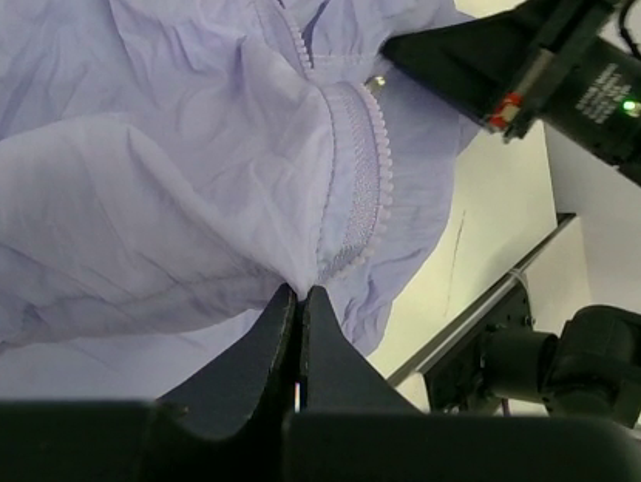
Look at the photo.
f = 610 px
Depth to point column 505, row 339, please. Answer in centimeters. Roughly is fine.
around 53 cm
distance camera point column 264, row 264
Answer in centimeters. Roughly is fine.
around 16 cm
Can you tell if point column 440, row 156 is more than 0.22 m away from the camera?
yes
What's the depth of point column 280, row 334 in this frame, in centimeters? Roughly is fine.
around 11 cm
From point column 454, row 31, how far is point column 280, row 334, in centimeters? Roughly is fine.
around 29 cm
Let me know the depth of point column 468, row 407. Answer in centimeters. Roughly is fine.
around 53 cm
